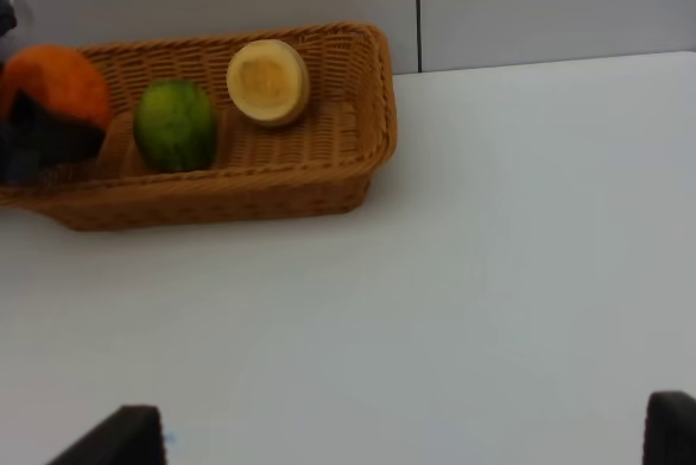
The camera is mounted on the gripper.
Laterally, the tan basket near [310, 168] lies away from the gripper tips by 5 cm left.
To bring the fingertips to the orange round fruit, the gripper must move 21 cm left, 0 cm up and 38 cm forward.
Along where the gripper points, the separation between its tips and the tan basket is 37 cm.
